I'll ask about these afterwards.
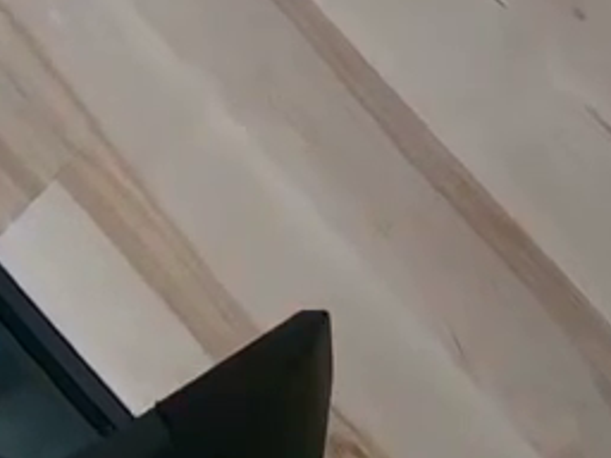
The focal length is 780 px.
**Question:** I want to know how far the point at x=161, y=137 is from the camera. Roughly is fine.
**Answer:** That's 27 cm.

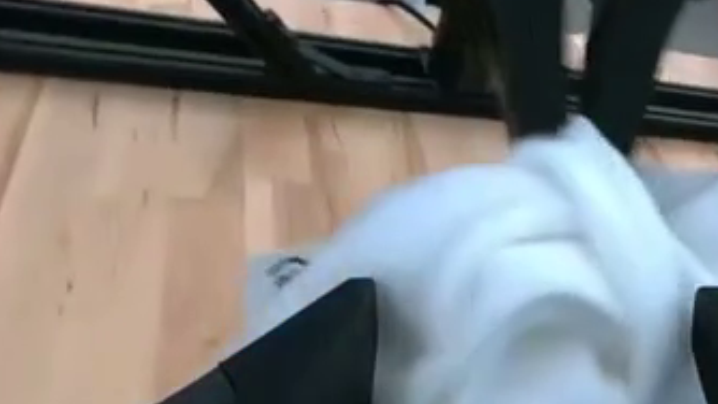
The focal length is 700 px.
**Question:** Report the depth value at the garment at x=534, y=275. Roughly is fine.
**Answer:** It's about 9 cm away.

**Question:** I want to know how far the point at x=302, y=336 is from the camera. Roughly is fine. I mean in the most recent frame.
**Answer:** Around 9 cm.

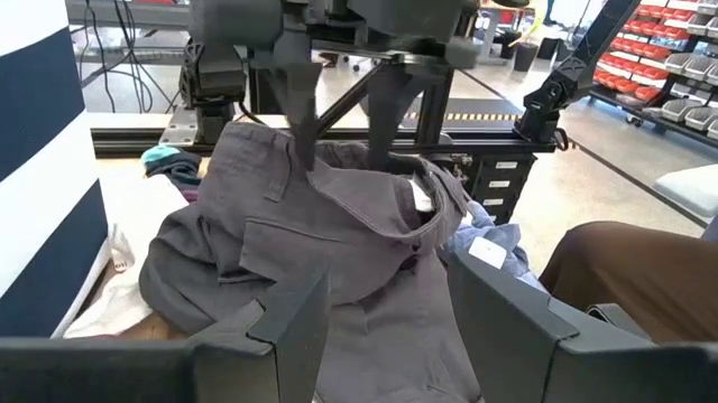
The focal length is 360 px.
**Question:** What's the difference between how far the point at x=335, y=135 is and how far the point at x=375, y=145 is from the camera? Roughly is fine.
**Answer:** About 38 cm.

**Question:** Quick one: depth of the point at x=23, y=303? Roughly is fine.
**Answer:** 23 cm, roughly.

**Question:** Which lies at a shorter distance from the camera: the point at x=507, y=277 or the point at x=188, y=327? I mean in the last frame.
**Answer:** The point at x=507, y=277, it seems.

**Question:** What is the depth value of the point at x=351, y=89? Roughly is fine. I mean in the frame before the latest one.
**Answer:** Roughly 56 cm from the viewpoint.

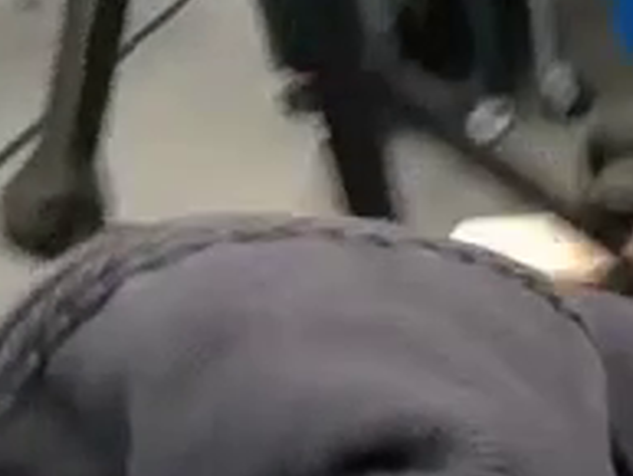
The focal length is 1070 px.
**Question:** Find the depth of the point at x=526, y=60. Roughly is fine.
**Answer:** It's roughly 270 cm from the lens.

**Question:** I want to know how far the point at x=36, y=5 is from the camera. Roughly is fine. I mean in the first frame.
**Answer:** It's 27 cm away.

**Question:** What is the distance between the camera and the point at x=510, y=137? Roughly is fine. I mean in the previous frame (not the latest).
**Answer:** The point at x=510, y=137 sits about 73 cm away.

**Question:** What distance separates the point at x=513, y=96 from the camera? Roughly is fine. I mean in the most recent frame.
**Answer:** 268 cm, roughly.

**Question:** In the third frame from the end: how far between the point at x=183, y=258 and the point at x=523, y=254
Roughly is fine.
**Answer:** Straight line: 34 cm.

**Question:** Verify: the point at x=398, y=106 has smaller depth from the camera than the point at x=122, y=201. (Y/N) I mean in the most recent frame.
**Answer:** Y

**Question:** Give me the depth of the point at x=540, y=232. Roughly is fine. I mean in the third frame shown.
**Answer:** Close to 181 cm.

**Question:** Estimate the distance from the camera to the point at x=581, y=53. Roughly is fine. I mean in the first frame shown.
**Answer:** Roughly 22 cm from the viewpoint.

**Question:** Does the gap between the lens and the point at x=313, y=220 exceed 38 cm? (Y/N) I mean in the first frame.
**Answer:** N

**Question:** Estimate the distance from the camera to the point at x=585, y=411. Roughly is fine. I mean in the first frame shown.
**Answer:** Roughly 23 cm.

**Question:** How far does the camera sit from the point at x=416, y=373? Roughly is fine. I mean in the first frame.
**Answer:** Roughly 25 cm from the viewpoint.

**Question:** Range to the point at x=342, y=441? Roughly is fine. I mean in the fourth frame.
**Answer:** The point at x=342, y=441 sits about 7 cm away.

